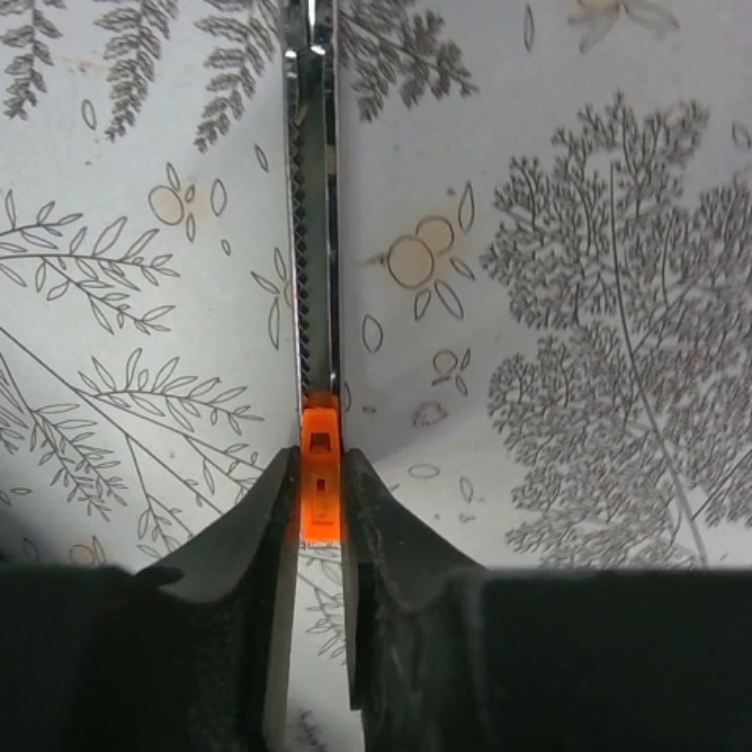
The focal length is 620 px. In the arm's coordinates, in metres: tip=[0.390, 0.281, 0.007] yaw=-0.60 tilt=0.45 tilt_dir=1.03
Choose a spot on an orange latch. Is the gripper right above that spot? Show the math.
Orange latch: pixel (320, 426)
Spot straight below the gripper: (320, 459)
Error right in the image ≈ 0.000 m
Error up in the image ≈ 0.012 m
Image right, in the arm's axes = (cos(yaw), sin(yaw)) = (cos(-0.60), sin(-0.60)) = (0.825, -0.565)
Image up, in the arm's axes = (-sin(yaw), cos(yaw)) = (0.565, 0.825)
Move = error right × image right + error up × image up = 0.000 × (0.825, -0.565) + 0.012 × (0.565, 0.825) = (0.007, 0.010) m
Target = tip + move = (0.390, 0.281) + (0.007, 0.010) = (0.397, 0.291) m
Distance to move = √(0.007² + 0.010²) = 0.012 m
Lined up (within 0.02 m)? 0.012 < 0.02, so yes
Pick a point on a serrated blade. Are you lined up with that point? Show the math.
Serrated blade: pixel (309, 54)
Spot straight below the gripper: (320, 459)
Error right in the image ≈ -0.001 m
Error up in the image ≈ 0.088 m
Image right, in the arm's axes = (cos(yaw), sin(yaw)) = (cos(-0.60), sin(-0.60)) = (0.825, -0.565)
Image up, in the arm's axes = (-sin(yaw), cos(yaw)) = (0.565, 0.825)
Move = error right × image right + error up × image up = -0.001 × (0.825, -0.565) + 0.088 × (0.565, 0.825) = (0.049, 0.073) m
Target = tip + move = (0.390, 0.281) + (0.049, 0.073) = (0.439, 0.354) m
Distance to move = √(0.049² + 0.073²) = 0.088 m
Lined up (within 0.02 m)? 0.088 ≥ 0.02, so no
